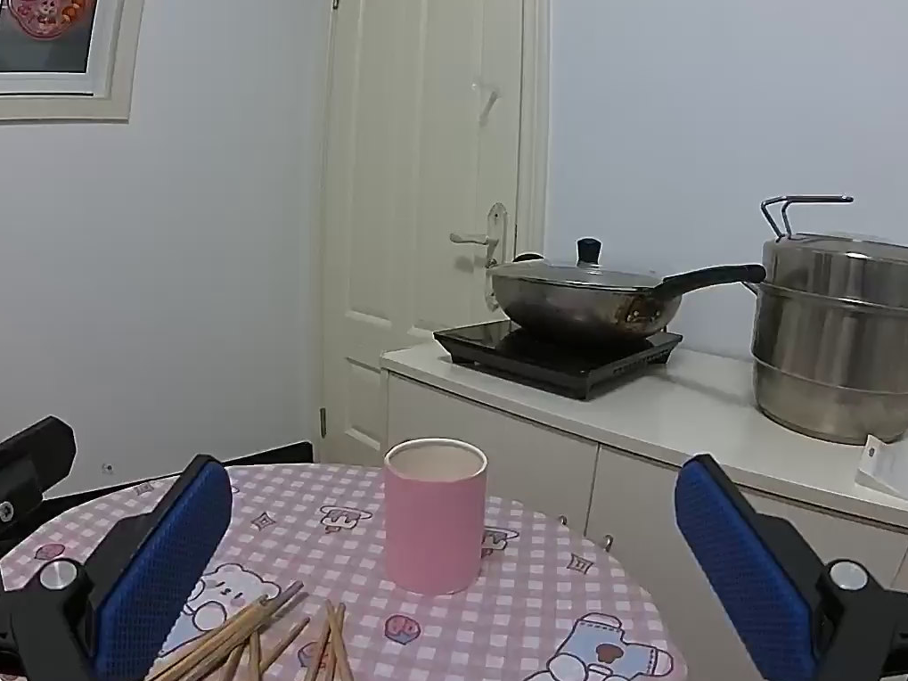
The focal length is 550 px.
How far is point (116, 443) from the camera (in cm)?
151.7
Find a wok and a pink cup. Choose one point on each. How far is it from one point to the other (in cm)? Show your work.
Wok: pixel (579, 303), depth ≈ 76.3 cm
Pink cup: pixel (436, 537), depth ≈ 39.4 cm
Offset in the image plane ≈ 26.1 cm
Depth offset = 76.3 - 39.4 = 36.9 cm
Straight-line distance = √(offset in the image plane² + depth offset²) = √(26.1² + 36.9²) = 45.2 cm
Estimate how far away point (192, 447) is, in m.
1.722
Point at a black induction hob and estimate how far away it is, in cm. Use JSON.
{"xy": [579, 371], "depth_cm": 69.1}
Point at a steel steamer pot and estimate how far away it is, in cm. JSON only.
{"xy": [852, 315], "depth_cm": 50.0}
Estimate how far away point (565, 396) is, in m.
0.715
